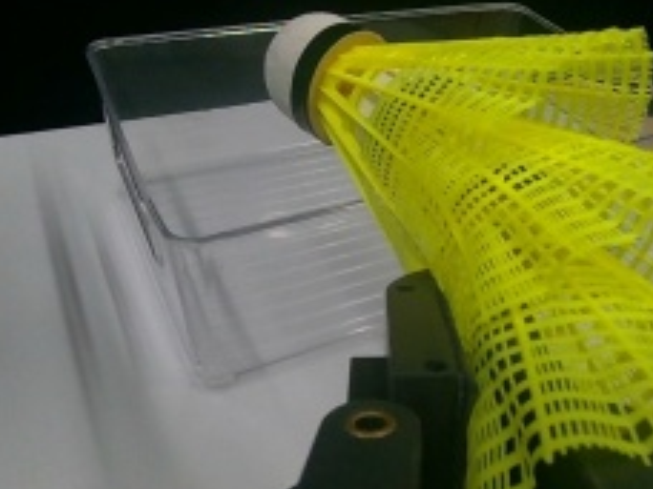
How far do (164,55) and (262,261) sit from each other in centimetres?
15.4

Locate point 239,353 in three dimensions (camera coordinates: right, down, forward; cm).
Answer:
(-3.4, 4.4, 25.1)

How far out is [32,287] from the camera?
0.957 ft

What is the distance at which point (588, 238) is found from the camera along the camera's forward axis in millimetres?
84

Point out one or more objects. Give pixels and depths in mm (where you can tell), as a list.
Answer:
- shuttlecock (534, 253): 84 mm
- tray (216, 227)

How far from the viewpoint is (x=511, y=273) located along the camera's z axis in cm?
8.3

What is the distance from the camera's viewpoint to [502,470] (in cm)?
6.9

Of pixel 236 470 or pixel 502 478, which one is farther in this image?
pixel 236 470

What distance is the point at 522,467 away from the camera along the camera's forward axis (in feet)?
0.22

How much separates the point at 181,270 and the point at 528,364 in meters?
0.16

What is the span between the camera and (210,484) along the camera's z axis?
220 millimetres

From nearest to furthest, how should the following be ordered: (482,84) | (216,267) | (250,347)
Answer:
(482,84) < (216,267) < (250,347)

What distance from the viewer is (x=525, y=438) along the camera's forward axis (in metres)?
0.07

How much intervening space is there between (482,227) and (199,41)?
0.880 feet

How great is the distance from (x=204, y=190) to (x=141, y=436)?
6.08 inches

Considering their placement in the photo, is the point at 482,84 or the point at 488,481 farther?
the point at 482,84

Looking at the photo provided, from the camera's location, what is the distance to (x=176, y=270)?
0.702ft

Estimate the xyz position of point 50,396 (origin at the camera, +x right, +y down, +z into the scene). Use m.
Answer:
(-0.105, 0.059, 0.248)
